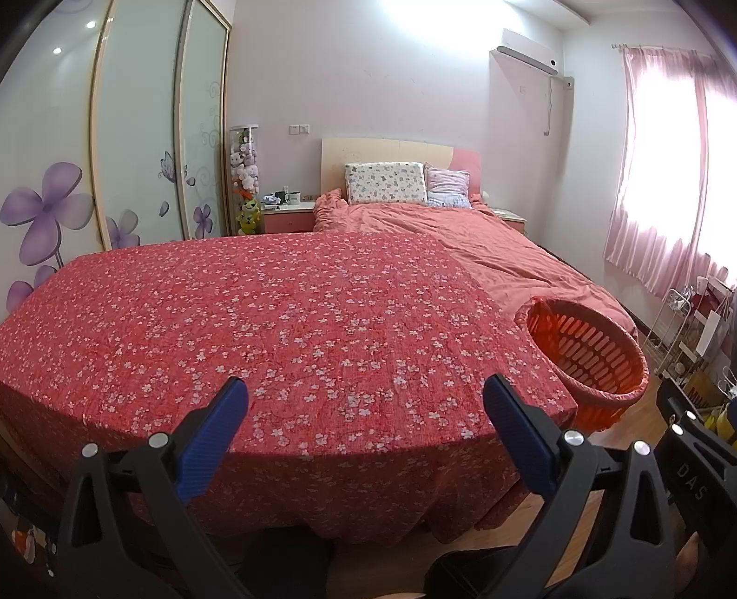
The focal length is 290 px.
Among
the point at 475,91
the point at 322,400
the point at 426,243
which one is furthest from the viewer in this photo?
the point at 475,91

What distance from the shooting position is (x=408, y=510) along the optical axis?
0.918 ft

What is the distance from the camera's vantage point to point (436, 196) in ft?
7.032

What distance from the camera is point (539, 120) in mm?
2099

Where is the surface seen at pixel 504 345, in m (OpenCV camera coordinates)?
(0.168, 0.057, 0.322)

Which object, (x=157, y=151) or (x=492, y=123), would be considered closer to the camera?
(x=157, y=151)

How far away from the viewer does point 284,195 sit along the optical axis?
83.11 inches

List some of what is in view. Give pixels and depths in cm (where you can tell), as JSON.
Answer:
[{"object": "cloth", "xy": [276, 333], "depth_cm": 32.3}, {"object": "wardrobe", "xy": [136, 138]}]

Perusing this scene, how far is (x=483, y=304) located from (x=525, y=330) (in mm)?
76

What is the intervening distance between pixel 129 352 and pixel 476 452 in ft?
1.337

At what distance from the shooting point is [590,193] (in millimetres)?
1986

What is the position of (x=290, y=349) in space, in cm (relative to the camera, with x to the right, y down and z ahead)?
(-8.5, 5.5, 30.1)

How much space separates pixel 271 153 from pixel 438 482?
2417 millimetres

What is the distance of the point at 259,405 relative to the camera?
0.750ft

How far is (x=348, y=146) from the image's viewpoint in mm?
2046

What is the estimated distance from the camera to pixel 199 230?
65.39 inches

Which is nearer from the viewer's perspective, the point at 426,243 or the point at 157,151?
the point at 426,243

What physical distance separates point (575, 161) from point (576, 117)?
499 mm
